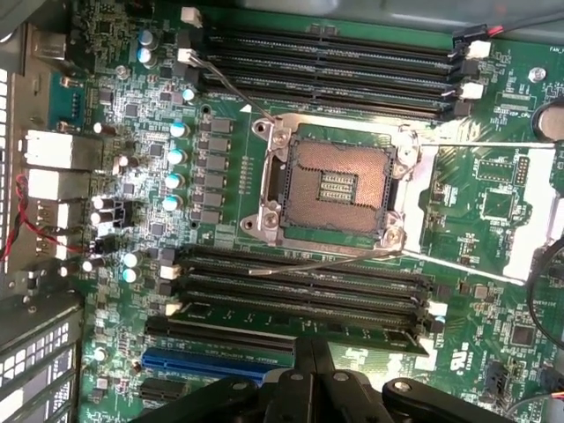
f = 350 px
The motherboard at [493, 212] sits 0.198 m from the camera.
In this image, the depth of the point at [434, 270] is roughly 0.202 m.
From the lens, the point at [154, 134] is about 0.201 m away.
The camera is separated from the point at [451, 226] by 0.200 m.
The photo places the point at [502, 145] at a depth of 0.188 m.
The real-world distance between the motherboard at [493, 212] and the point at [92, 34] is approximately 0.253 m.
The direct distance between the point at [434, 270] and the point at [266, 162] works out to 0.116 m.
